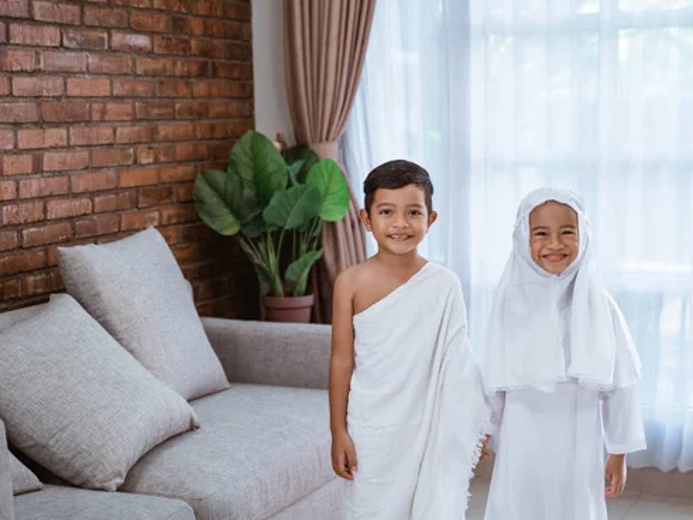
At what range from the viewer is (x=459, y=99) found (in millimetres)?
4273

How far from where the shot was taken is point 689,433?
4004 mm

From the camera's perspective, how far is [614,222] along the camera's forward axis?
13.2ft

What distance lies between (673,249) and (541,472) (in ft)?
5.74

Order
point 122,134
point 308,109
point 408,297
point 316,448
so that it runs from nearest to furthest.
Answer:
1. point 408,297
2. point 316,448
3. point 122,134
4. point 308,109

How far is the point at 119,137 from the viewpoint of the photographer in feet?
12.5

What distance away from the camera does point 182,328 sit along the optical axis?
3504 mm

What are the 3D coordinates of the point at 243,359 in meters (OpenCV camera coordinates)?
(-0.36, 0.35, 3.81)

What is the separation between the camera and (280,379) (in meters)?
3.75

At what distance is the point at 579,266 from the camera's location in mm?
2436

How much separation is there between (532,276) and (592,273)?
0.44 feet

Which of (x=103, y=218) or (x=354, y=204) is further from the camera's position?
(x=354, y=204)

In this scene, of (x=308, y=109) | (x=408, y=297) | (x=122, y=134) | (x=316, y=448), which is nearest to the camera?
(x=408, y=297)

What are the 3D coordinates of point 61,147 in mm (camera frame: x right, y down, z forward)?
(-919, -362, 3544)

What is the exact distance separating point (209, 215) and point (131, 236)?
0.51 m

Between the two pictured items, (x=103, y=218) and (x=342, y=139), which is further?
(x=342, y=139)

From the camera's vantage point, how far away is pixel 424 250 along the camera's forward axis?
174 inches

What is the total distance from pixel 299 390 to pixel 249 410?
0.30 m

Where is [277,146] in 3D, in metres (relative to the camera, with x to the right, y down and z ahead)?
(-0.28, -0.47, 4.50)

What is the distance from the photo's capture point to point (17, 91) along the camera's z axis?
3339 millimetres

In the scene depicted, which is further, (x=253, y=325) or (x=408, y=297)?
(x=253, y=325)

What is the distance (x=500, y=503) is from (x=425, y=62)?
7.44 feet

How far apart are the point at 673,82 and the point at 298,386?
5.61 feet
